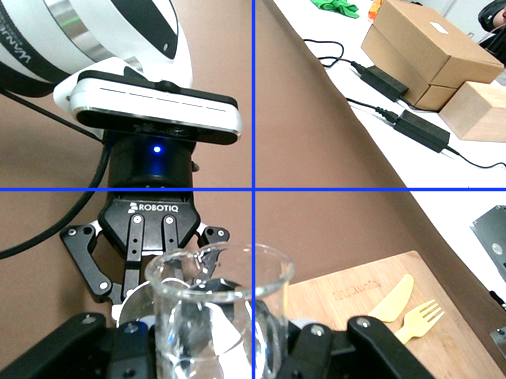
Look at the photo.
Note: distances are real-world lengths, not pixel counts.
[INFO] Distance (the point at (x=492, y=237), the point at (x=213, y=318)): 523 mm.
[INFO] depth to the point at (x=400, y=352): 91 mm.
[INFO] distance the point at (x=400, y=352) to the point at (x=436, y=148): 638 mm.
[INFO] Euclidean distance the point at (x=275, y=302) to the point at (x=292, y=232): 288 mm.
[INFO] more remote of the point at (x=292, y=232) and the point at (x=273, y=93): The point at (x=273, y=93).
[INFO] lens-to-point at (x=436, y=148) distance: 621 mm.
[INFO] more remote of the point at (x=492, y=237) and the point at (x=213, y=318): The point at (x=492, y=237).
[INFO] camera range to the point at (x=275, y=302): 117 mm.
